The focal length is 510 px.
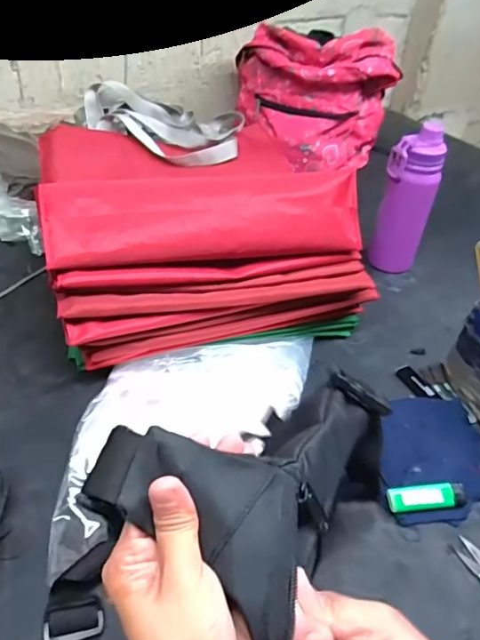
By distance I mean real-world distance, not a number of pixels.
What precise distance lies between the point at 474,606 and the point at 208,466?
1.150 ft

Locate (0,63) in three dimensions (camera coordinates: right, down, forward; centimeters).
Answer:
(-46.1, -49.3, 98.0)

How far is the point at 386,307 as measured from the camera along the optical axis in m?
0.806

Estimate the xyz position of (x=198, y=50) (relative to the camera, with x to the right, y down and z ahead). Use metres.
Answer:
(-0.095, -0.620, 1.173)

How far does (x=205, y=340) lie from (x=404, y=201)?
15.53 inches

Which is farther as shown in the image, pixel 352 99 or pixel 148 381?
pixel 352 99

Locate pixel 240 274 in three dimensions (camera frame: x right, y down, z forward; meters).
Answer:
(0.001, -0.056, 0.624)

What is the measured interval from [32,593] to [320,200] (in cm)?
51.5

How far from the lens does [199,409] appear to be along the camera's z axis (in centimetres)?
61.6

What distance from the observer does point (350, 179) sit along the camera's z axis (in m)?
0.658

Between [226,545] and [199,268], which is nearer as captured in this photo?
[226,545]

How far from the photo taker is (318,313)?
705 mm

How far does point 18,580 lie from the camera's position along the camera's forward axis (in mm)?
447

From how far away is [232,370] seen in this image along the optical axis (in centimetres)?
64.3

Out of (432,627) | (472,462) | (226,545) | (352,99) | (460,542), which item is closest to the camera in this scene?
(226,545)

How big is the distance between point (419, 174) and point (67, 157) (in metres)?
0.518

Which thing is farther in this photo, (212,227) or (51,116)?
(51,116)

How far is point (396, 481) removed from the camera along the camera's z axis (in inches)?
21.36

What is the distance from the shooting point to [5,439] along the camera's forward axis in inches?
22.09

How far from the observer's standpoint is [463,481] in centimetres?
55.4

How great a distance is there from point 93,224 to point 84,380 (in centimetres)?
20.0

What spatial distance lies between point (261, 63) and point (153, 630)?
109.5 centimetres

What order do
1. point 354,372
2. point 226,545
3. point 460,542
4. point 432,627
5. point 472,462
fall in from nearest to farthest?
point 226,545
point 432,627
point 460,542
point 472,462
point 354,372
